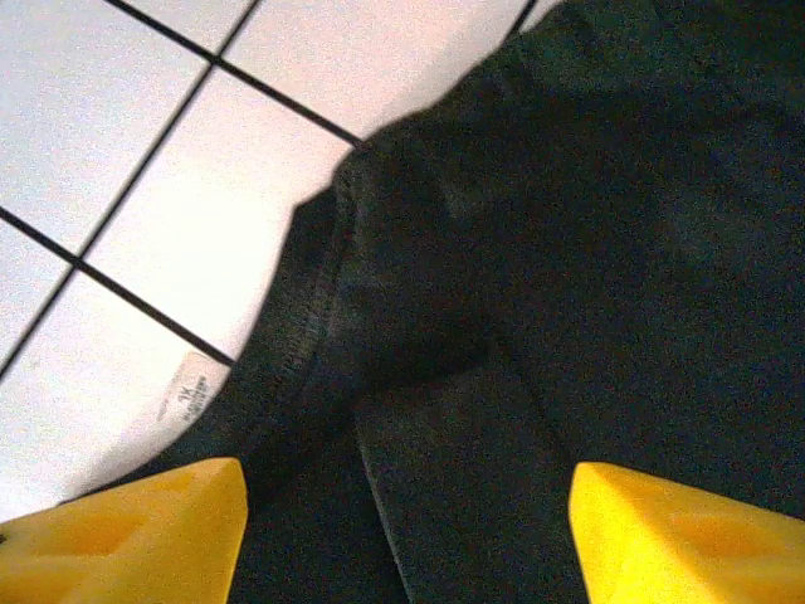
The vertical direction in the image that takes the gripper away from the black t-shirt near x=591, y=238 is down.
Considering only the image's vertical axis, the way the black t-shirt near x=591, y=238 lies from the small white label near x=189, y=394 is up.
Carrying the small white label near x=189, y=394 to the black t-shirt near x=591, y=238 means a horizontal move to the right in the frame.
